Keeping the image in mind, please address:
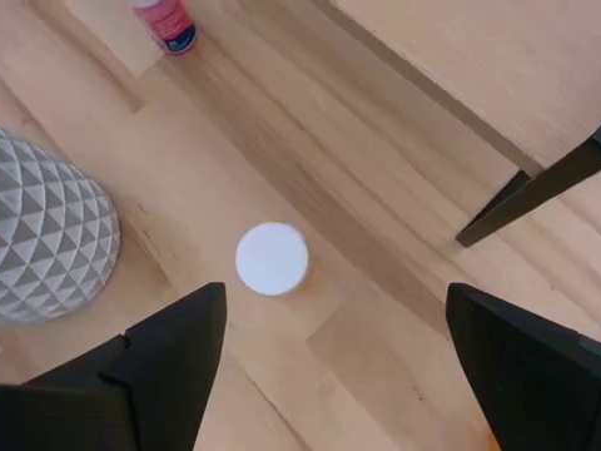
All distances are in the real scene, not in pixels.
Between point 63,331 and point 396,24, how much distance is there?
0.326 m

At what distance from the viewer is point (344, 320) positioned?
301 millimetres

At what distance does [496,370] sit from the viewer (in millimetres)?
84

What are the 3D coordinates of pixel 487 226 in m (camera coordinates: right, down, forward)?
(0.109, 0.000, 0.237)

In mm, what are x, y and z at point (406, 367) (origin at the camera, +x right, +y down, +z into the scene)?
(75, 101, 288)

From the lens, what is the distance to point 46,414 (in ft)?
0.138

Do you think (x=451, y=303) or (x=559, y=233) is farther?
(x=559, y=233)

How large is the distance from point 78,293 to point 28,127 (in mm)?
180

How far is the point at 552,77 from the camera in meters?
0.167

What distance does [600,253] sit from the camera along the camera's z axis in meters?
0.288

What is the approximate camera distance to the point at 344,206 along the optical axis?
1.046 ft

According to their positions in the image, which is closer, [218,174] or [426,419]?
[426,419]

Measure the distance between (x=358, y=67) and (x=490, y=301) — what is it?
29.2 centimetres

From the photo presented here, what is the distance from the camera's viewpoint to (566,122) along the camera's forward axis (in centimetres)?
16.2

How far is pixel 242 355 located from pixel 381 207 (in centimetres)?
15.4

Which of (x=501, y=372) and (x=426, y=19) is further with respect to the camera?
(x=426, y=19)

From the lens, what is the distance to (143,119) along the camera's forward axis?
1.175ft

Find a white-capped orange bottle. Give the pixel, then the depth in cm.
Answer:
[272, 258], 24.8 cm
